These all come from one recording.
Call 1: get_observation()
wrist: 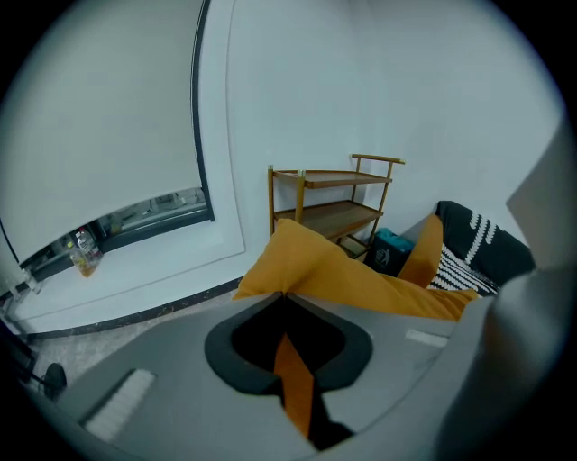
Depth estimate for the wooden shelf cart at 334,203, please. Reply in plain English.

I'd estimate 925 millimetres.

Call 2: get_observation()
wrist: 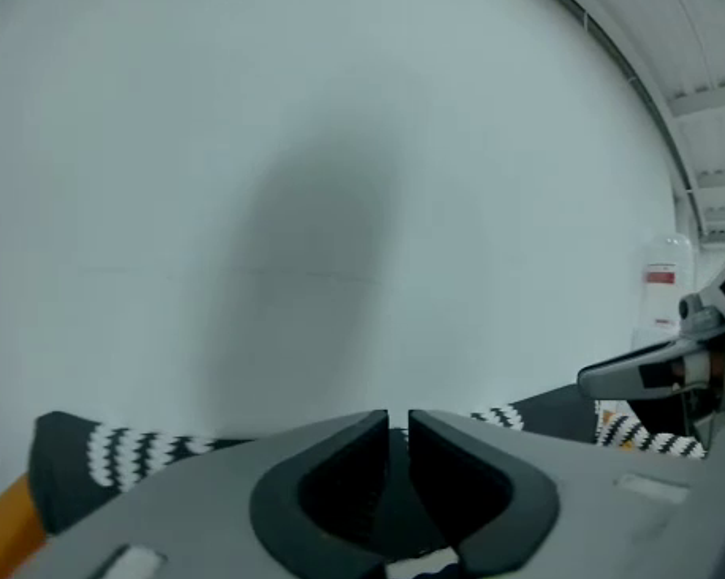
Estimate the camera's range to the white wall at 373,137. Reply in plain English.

Approximately 410 millimetres.

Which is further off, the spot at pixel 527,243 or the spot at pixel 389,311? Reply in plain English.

It would be the spot at pixel 527,243.

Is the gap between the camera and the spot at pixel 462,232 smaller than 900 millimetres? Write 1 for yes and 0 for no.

1

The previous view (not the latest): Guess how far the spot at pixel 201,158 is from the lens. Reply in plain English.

The spot at pixel 201,158 sits about 443 millimetres away.

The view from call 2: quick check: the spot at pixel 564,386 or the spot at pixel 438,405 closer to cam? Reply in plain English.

The spot at pixel 438,405 is nearer.

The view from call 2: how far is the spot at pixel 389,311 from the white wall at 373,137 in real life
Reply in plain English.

Close to 330 millimetres.

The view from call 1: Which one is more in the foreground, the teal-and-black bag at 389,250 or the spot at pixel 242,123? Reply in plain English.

The spot at pixel 242,123 sits closer.

